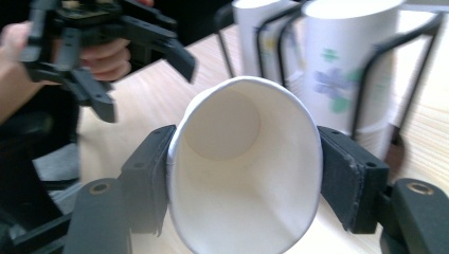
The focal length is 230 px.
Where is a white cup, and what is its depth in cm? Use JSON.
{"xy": [245, 159], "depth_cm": 15.8}
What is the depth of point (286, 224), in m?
0.094
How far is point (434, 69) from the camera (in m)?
0.280
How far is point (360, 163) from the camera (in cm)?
7.0
